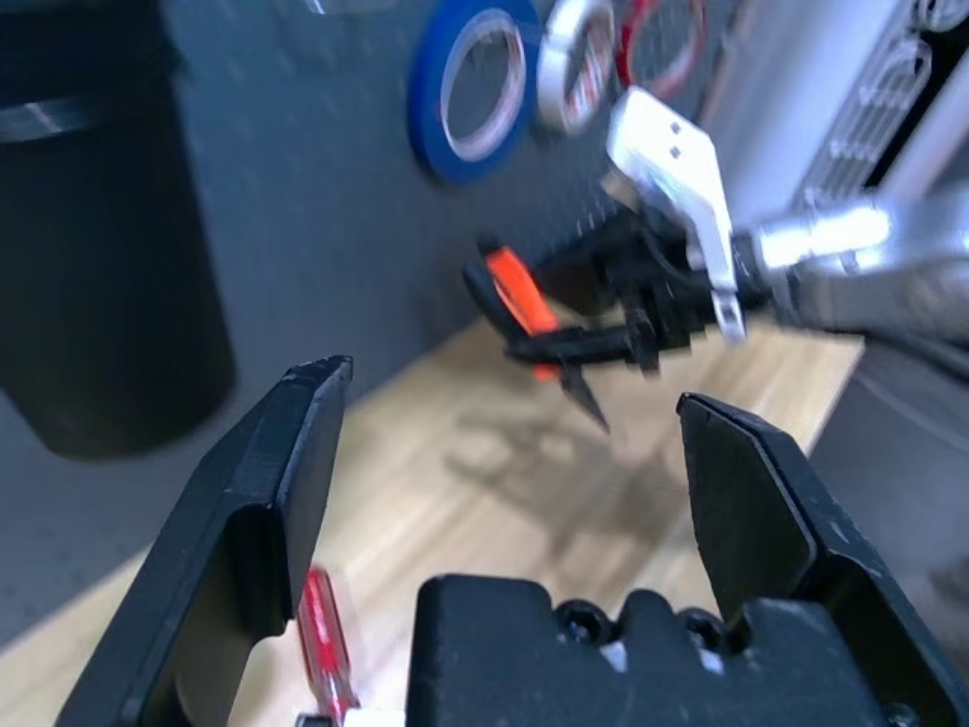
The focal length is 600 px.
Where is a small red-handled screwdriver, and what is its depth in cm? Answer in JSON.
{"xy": [318, 620], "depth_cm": 35.9}
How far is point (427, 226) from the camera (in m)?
0.401
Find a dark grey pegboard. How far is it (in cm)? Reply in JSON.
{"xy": [338, 246], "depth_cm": 34.6}
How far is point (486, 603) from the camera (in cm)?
6.2
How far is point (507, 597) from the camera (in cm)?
6.2
